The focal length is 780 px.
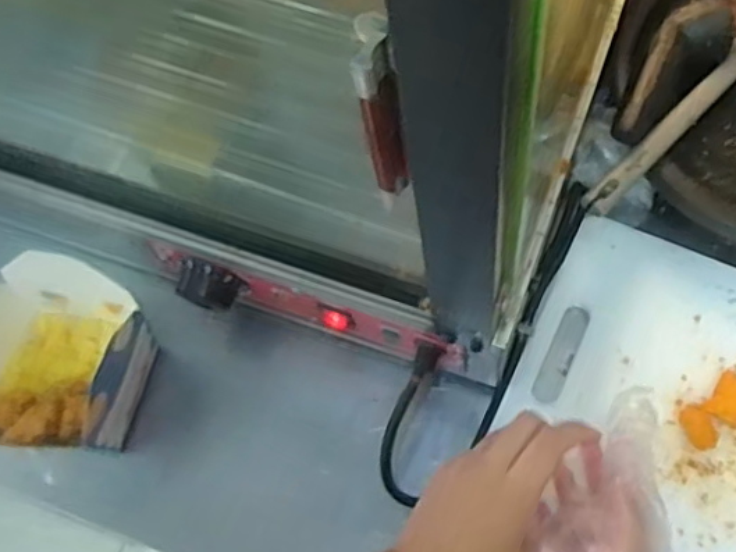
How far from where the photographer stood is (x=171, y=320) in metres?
0.639

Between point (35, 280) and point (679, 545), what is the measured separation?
19.54 inches

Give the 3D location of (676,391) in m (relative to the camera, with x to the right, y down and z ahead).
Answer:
(0.235, 0.088, 0.572)

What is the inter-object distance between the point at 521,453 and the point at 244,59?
35.7cm

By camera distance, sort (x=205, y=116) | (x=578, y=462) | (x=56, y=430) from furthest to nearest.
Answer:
(x=205, y=116), (x=56, y=430), (x=578, y=462)

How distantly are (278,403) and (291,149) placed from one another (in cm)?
20.4

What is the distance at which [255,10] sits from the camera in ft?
1.891

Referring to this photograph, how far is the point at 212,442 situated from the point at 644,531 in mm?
343

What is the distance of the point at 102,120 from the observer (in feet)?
1.995

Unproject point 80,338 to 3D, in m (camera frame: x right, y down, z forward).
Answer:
(-0.210, 0.046, 0.608)

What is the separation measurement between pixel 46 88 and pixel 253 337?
9.16 inches

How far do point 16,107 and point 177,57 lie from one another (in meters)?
0.114

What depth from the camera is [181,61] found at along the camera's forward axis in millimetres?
591

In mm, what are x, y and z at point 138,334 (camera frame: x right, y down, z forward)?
(-161, 41, 582)

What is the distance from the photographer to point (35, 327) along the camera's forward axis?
609mm

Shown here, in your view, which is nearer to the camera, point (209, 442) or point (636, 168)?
point (636, 168)

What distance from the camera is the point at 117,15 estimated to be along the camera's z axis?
0.553 m

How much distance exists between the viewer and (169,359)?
0.639 metres

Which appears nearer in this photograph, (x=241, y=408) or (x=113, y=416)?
(x=113, y=416)

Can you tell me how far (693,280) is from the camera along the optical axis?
23.70 inches

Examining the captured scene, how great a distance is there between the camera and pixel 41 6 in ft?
1.721

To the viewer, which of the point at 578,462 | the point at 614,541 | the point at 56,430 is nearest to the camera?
the point at 614,541
